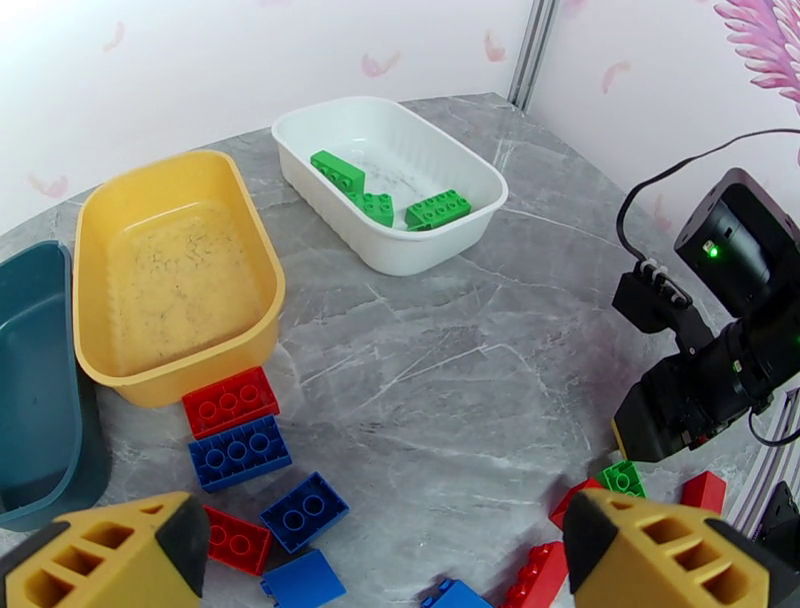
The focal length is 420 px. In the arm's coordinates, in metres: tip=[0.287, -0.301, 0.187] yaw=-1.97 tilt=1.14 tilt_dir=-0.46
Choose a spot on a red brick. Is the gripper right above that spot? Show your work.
Red brick: at (230, 401)
Where the gripper would land: (356, 561)
Gap right in the picture ≈ -0.092 m
Gap up in the picture ≈ 0.102 m
Picture right, in the arm's axes = (cos(yaw), sin(yaw)) = (cos(-1.97), sin(-1.97)) = (-0.389, -0.921)
Picture up, in the arm's axes = (-sin(yaw), cos(yaw)) = (0.921, -0.389)
Move = gap right × picture right + gap up × picture up = -0.092 × (-0.389, -0.921) + 0.102 × (0.921, -0.389) = (0.130, 0.045) m
Goal = tip + move = (0.287, -0.301) + (0.130, 0.045) = (0.417, -0.256) m
Length of the move = √(0.130² + 0.045²) = 0.138 m
Lined up (within 0.02 m)? 0.138 ≥ 0.02, so no
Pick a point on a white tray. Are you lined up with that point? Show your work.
White tray: at (419, 256)
Where the gripper would land: (356, 561)
Gap right in the picture ≈ 0.043 m
Gap up in the picture ≈ 0.233 m
Picture right, in the arm's axes = (cos(yaw), sin(yaw)) = (cos(-1.97), sin(-1.97)) = (-0.389, -0.921)
Picture up, in the arm's axes = (-sin(yaw), cos(yaw)) = (0.921, -0.389)
Move = gap right × picture right + gap up × picture up = 0.043 × (-0.389, -0.921) + 0.233 × (0.921, -0.389) = (0.198, -0.130) m
Goal = tip + move = (0.287, -0.301) + (0.198, -0.130) = (0.485, -0.431) m
Length of the move = √(0.198² + (-0.130)²) = 0.237 m
Lined up (within 0.02 m)? 0.237 ≥ 0.02, so no
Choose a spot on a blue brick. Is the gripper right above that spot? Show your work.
Blue brick: at (239, 453)
Where the gripper would land: (356, 561)
Gap right in the picture ≈ -0.081 m
Gap up in the picture ≈ 0.067 m
Picture right, in the arm's axes = (cos(yaw), sin(yaw)) = (cos(-1.97), sin(-1.97)) = (-0.389, -0.921)
Picture up, in the arm's axes = (-sin(yaw), cos(yaw)) = (0.921, -0.389)
Move = gap right × picture right + gap up × picture up = -0.081 × (-0.389, -0.921) + 0.067 × (0.921, -0.389) = (0.093, 0.049) m
Goal = tip + move = (0.287, -0.301) + (0.093, 0.049) = (0.380, -0.252) m
Length of the move = √(0.093² + 0.049²) = 0.105 m
Lined up (within 0.02 m)? 0.105 ≥ 0.02, so no
